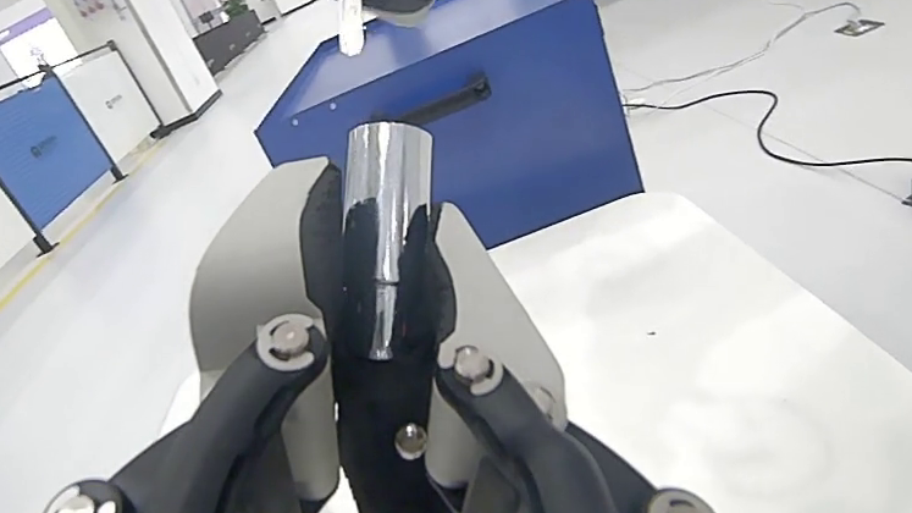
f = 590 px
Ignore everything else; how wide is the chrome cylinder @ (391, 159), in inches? around 0.7 inches
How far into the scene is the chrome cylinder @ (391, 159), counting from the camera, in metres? around 0.128 metres
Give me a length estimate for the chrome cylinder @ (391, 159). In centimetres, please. around 5.2 centimetres
